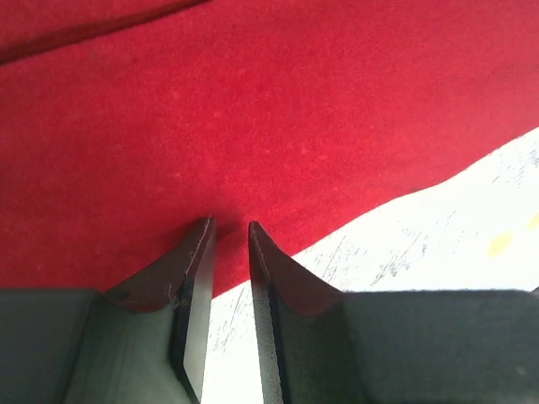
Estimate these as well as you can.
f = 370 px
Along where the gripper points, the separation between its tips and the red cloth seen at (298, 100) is 38 millimetres.
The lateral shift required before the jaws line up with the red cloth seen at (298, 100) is 28 millimetres right.
